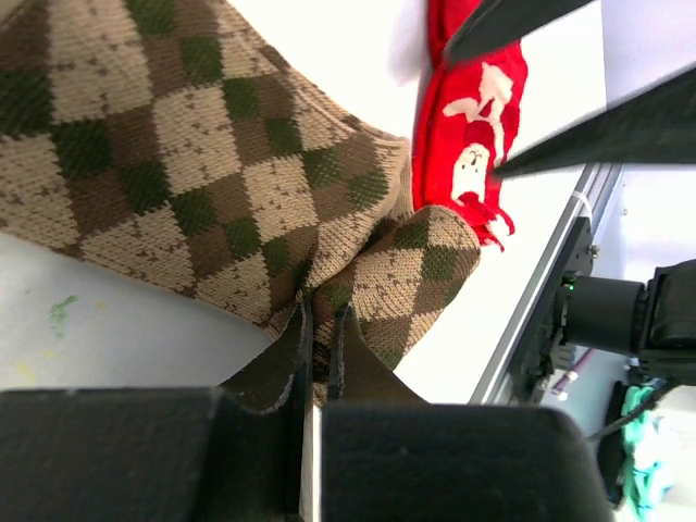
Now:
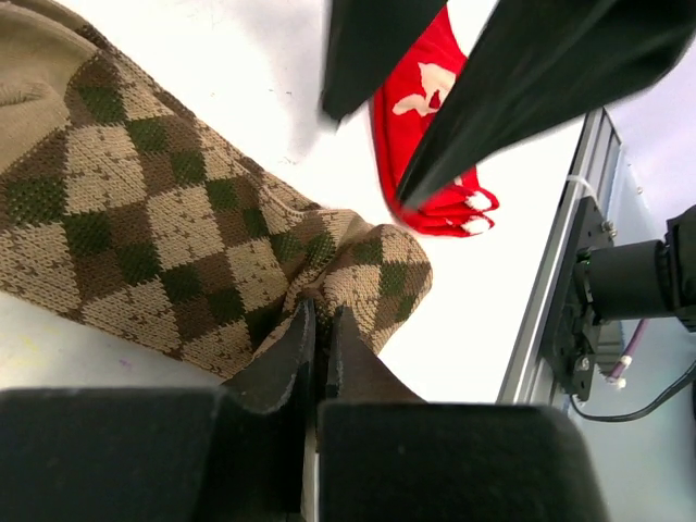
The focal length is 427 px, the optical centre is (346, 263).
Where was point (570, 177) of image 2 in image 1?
[574, 193]
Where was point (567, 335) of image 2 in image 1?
[535, 355]
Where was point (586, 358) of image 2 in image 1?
[546, 379]
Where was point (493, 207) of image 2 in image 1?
[509, 234]
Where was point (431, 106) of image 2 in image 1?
[481, 113]
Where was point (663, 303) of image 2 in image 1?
[629, 344]
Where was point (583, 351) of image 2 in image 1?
[544, 372]
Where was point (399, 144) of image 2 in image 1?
[441, 150]
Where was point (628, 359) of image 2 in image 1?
[573, 375]
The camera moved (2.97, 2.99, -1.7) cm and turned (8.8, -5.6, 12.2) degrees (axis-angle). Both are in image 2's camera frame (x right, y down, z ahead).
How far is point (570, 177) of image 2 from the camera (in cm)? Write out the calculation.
In image 1: (574, 193)
Lens distortion: small
Corrected for the turn = (574, 193) rotated by (-8.8, 5.6, -12.2) degrees = (610, 204)
Shift in x = 610 - 570 = 40 px
Pixels from centre = 610 - 346 = 264 px
Depth = (focal length * move right - pixels from centre * move ahead) / shift = (427 * 2.97 - 264 * (-1.7)) / 40 = (1268.19 - (-448.8)) / 40 = 1716.99 / 40 = 42.9 cm
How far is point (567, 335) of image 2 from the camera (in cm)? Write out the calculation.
In image 1: (535, 355)
Lens distortion: small
Corrected for the turn = (535, 355) rotated by (-8.8, 5.6, -12.2) degrees = (620, 381)
Shift in x = 620 - 567 = 53 px
Pixels from centre = 620 - 346 = 274 px
Depth = (focal length * move right - pixels from centre * move ahead) / shift = (427 * 2.97 - 274 * (-1.7)) / 53 = (1268.19 - (-465.8)) / 53 = 1733.99 / 53 = 32.7 cm
